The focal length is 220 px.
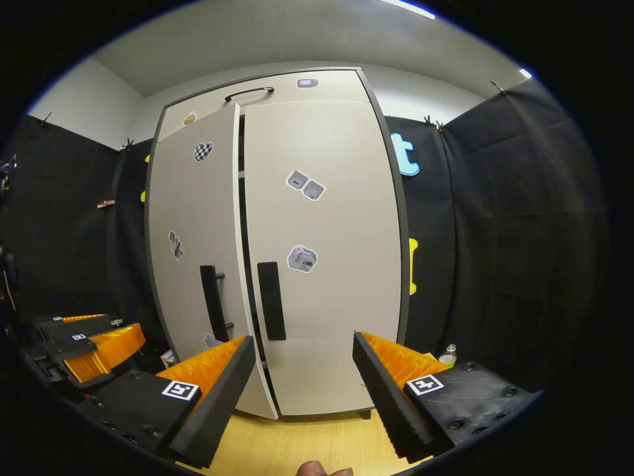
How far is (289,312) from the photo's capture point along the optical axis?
1.134 ft

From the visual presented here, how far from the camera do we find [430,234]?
38.70 inches

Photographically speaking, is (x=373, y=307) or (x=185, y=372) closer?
(x=185, y=372)

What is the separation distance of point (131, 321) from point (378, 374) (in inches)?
48.65

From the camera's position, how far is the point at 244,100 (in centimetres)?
36.0

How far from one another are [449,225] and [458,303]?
18.89 inches

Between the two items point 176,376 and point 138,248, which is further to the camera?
point 138,248

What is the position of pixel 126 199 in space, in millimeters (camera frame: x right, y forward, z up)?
(-953, 727, 231)

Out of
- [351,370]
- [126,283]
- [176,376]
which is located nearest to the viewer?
[176,376]

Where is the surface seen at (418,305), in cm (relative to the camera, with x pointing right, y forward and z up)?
(54.4, 97.5, -39.7)

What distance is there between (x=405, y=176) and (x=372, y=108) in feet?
2.341

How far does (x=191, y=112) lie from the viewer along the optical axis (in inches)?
14.13

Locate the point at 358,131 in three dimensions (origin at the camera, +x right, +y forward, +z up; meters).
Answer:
(0.085, 0.353, 0.229)

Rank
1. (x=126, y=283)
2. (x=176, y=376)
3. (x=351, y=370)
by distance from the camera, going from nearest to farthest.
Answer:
(x=176, y=376), (x=351, y=370), (x=126, y=283)

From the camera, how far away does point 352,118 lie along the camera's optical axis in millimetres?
353

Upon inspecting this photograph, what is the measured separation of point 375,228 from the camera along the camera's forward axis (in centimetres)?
35.0

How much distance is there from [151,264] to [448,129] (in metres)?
1.533

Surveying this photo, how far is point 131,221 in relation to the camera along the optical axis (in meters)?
0.737

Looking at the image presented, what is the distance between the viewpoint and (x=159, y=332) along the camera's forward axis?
0.748 meters

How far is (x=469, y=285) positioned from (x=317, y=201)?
1000 mm

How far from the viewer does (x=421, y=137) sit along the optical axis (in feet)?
3.291

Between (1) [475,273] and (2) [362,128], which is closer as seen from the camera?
(2) [362,128]

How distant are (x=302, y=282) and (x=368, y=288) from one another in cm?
11.6
